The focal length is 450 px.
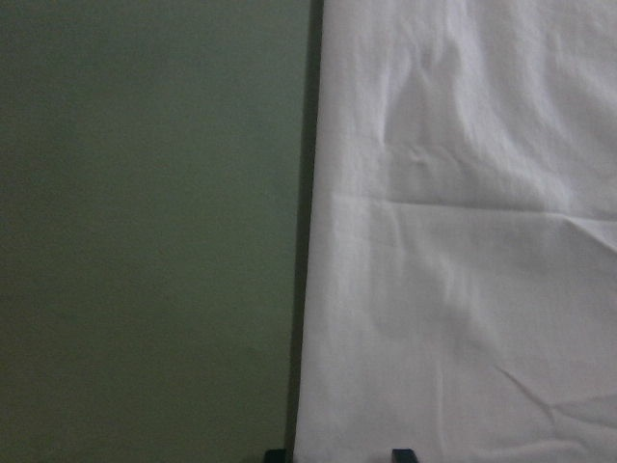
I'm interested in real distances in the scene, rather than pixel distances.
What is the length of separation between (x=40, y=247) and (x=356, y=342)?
0.375 feet

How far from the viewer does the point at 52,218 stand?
0.151 metres

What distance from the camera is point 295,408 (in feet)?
0.526

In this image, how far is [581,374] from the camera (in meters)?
0.178

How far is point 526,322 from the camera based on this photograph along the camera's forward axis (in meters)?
0.177

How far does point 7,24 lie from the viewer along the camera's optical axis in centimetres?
15.4

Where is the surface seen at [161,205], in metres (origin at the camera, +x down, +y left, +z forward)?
(-0.010, 0.052, 0.158)

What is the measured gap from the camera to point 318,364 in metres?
0.163

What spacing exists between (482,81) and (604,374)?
0.128 m

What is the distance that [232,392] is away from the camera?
0.157m

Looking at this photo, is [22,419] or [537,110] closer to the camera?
[22,419]

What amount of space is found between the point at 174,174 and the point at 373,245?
0.077m

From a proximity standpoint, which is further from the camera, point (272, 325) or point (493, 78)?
point (493, 78)

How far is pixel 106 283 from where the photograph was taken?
6.01 inches

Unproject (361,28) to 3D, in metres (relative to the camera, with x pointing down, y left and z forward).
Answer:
(-0.080, -0.020, 0.175)

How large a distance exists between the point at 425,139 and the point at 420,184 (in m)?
0.018

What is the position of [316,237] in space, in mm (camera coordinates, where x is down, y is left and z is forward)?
(1, -3, 166)

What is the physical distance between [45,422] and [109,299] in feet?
0.144

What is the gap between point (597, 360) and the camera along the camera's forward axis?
7.09 inches

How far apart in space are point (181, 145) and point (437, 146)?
0.097 meters
